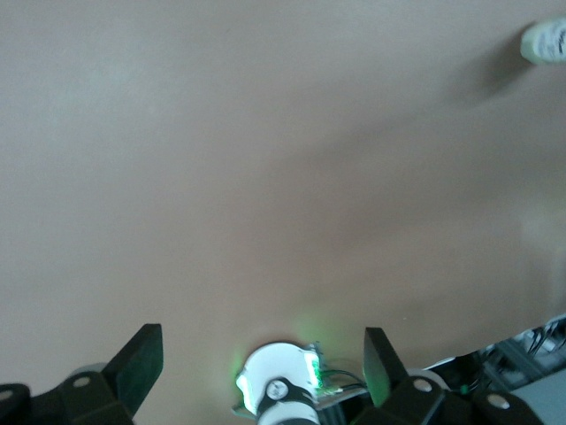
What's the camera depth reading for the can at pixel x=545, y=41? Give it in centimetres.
56.3 centimeters
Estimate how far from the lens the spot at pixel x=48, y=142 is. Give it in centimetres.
53.6 centimeters
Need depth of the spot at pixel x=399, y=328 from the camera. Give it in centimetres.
81.4 centimeters
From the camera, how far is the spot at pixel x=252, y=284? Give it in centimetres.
69.7 centimeters
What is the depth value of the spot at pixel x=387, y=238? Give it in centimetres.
71.8 centimeters
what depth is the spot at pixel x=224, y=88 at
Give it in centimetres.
55.5 centimeters
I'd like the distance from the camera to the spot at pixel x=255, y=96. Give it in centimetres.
56.9 centimeters
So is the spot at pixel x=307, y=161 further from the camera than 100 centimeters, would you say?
nope
